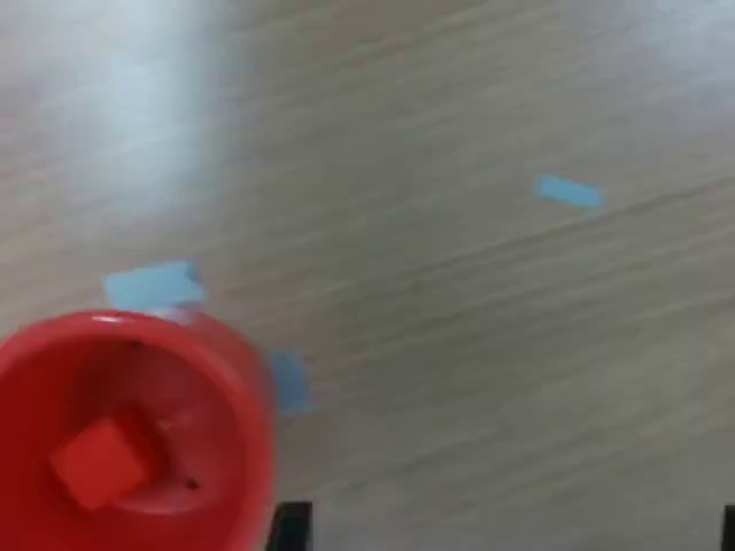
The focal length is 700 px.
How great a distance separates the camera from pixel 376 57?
0.853 feet

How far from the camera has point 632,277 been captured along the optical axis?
27.2 cm

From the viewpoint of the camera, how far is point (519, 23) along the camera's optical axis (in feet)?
0.854

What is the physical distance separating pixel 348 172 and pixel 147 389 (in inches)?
4.37

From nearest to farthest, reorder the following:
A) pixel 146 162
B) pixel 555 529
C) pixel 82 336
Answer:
pixel 82 336 → pixel 146 162 → pixel 555 529

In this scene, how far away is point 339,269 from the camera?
0.878ft

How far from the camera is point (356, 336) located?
27.1 cm

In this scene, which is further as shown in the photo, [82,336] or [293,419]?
[293,419]

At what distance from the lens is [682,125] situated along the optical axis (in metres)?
0.266

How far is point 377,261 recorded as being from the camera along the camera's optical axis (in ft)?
0.879

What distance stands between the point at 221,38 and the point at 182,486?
0.550 feet

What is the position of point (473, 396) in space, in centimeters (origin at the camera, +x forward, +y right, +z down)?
(27.5, 4.2, 4.7)

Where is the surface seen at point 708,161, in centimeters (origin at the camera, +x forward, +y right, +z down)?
(26.8, 12.9, -4.4)

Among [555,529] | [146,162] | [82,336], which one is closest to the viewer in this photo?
[82,336]

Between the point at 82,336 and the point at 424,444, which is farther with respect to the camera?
the point at 424,444

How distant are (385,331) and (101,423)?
0.106 metres

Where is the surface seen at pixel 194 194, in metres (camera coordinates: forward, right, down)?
(0.263, -0.064, -0.031)

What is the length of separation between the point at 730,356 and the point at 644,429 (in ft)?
0.144

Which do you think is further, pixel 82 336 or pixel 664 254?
pixel 664 254

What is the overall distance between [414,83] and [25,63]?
0.462 ft

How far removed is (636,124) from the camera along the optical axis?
265mm

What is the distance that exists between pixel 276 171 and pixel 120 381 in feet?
0.321

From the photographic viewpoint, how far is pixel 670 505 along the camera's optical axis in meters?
0.282
